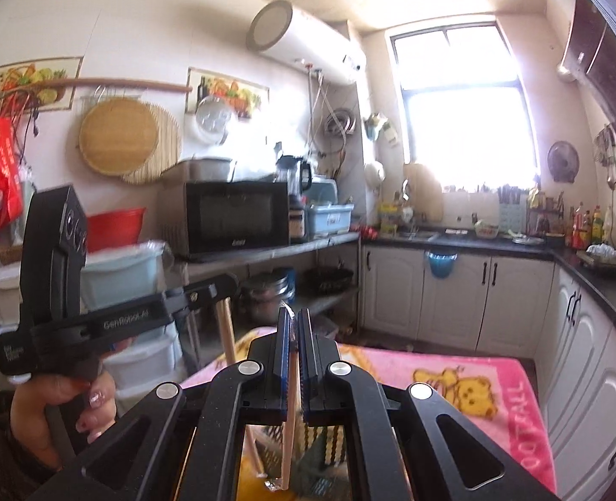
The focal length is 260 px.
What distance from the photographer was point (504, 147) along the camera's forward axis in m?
1.482

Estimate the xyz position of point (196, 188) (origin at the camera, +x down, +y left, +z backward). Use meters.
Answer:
(-0.213, 0.379, -0.822)

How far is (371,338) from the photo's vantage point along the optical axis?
1.671m

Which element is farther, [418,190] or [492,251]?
[418,190]

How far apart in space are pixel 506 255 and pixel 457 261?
30.2 centimetres

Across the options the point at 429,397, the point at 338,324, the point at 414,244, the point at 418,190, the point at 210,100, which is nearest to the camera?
the point at 429,397

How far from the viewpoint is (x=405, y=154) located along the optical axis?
6.423 feet

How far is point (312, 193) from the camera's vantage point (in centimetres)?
167.5

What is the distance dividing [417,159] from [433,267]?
1085mm

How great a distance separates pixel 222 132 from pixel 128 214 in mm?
719

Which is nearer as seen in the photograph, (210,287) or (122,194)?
(210,287)

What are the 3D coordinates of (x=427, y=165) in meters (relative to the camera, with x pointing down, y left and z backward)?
(-0.668, -0.949, -1.838)

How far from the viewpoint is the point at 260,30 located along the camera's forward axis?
3.917 ft

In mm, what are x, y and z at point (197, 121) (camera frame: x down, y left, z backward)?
(-668, 561, -1141)

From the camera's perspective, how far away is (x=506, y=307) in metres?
1.131

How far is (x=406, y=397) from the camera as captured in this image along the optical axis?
65mm

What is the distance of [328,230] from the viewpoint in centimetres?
152.0

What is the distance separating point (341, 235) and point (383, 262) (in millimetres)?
337

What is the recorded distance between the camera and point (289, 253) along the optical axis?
1.166m

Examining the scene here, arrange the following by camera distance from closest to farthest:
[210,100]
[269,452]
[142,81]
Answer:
1. [269,452]
2. [142,81]
3. [210,100]

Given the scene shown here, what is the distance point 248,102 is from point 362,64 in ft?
3.240

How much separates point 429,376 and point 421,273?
40.64 inches

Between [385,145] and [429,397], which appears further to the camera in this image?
[385,145]
